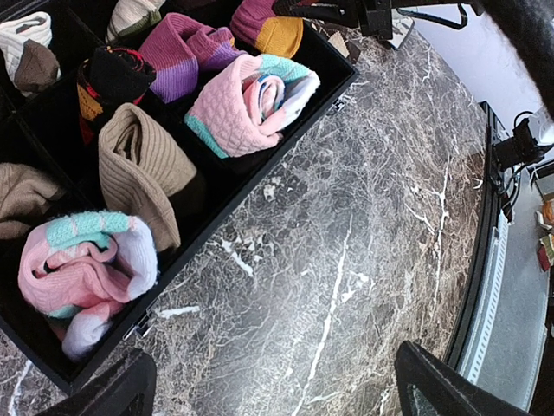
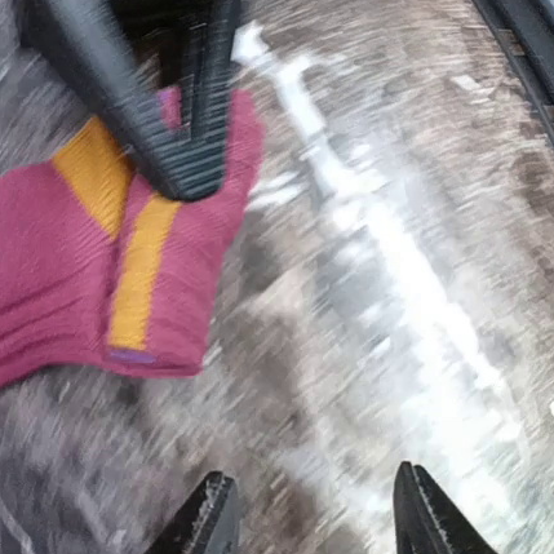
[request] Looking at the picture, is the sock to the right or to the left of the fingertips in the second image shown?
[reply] left
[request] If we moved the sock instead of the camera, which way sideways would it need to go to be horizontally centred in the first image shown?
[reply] right
